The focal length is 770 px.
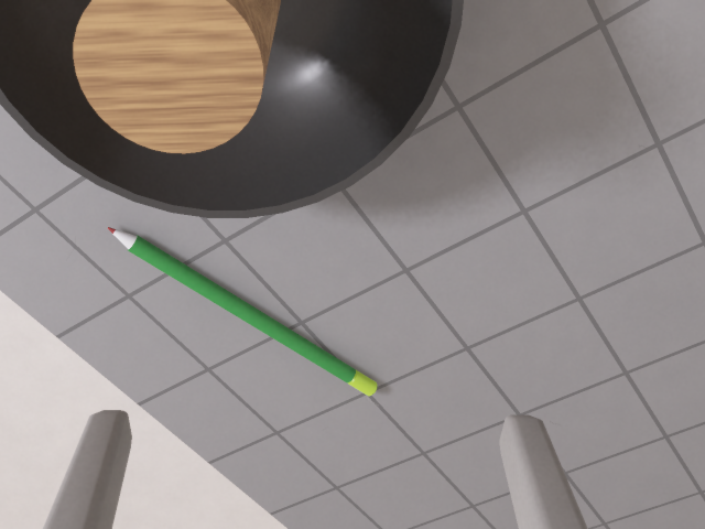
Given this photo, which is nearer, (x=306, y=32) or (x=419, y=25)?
(x=419, y=25)

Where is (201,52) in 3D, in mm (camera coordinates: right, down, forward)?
(-32, -44, 159)

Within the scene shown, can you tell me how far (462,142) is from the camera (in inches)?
10.90

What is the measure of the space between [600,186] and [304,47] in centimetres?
12.2

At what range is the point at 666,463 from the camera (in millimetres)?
388

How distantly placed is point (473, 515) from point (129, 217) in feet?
0.810

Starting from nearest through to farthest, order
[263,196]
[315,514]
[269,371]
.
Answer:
[263,196]
[269,371]
[315,514]

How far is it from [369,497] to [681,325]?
7.08 inches

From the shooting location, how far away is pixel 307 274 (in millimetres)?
314

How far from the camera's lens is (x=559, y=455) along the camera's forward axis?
1.262 ft

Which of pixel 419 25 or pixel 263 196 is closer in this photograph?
pixel 419 25

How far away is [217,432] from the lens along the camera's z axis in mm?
375

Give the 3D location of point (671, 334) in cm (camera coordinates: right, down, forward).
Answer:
(13.7, 3.0, 33.4)

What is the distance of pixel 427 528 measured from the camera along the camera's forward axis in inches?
16.68

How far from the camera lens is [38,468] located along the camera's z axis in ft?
4.577

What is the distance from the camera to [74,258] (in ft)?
1.012

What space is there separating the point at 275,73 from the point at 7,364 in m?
1.135
